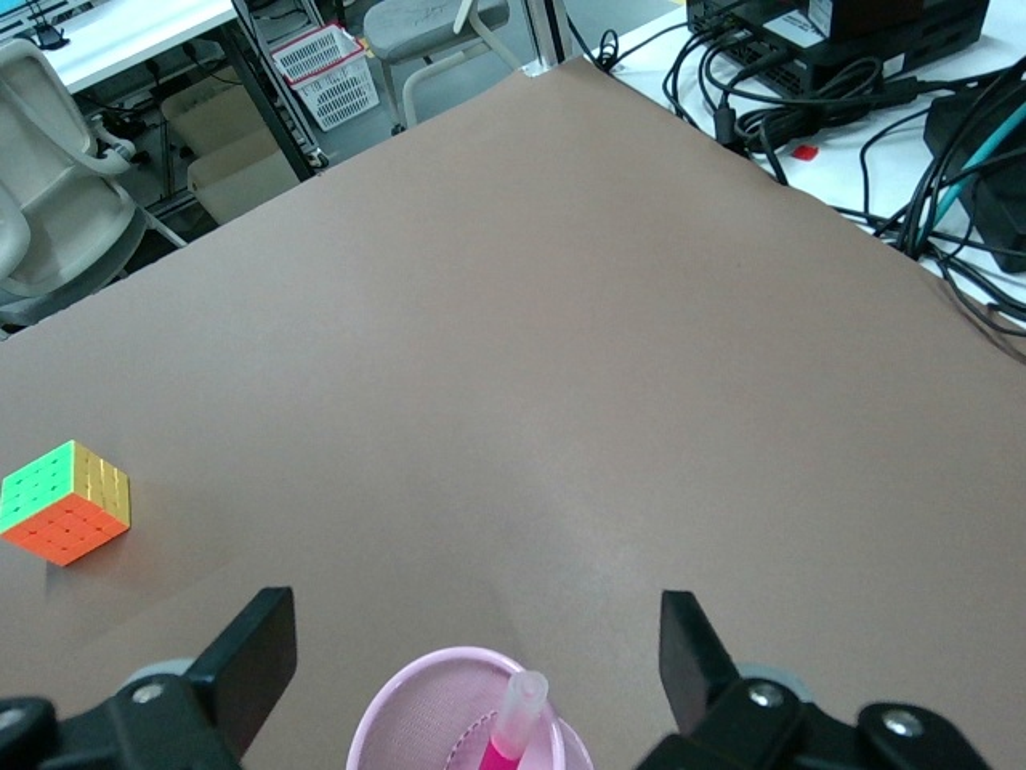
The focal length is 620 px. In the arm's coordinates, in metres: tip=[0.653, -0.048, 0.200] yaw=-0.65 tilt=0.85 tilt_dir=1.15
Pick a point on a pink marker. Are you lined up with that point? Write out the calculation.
Pink marker: pixel (525, 698)
Going straight down, the gripper lands at: (562, 728)
Error right in the image ≈ -0.010 m
Error up in the image ≈ 0.007 m
Image right, in the arm's axes = (cos(yaw), sin(yaw)) = (cos(-0.65), sin(-0.65)) = (0.796, -0.605)
Image up, in the arm's axes = (-sin(yaw), cos(yaw)) = (0.605, 0.796)
Move = error right * image right + error up * image up = -0.010 * (0.796, -0.605) + 0.007 * (0.605, 0.796) = (-0.004, 0.012) m
Target = tip + move = (0.653, -0.048) + (-0.004, 0.012) = (0.649, -0.036) m
Distance to move = sqrt((-0.004)^2 + 0.012^2) = 0.013 m
Lined up (within 0.02 m)? 0.013 < 0.02, so yes
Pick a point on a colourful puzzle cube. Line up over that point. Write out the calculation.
Colourful puzzle cube: pixel (66, 501)
Going straight down, the gripper lands at: (562, 728)
Error right in the image ≈ -0.368 m
Error up in the image ≈ 0.183 m
Image right, in the arm's axes = (cos(yaw), sin(yaw)) = (cos(-0.65), sin(-0.65)) = (0.796, -0.605)
Image up, in the arm's axes = (-sin(yaw), cos(yaw)) = (0.605, 0.796)
Move = error right * image right + error up * image up = -0.368 * (0.796, -0.605) + 0.183 * (0.605, 0.796) = (-0.182, 0.368) m
Target = tip + move = (0.653, -0.048) + (-0.182, 0.368) = (0.471, 0.320) m
Distance to move = sqrt((-0.182)^2 + 0.368^2) = 0.411 m
Already lined up (within 0.02 m)? 0.411 >= 0.02, so no
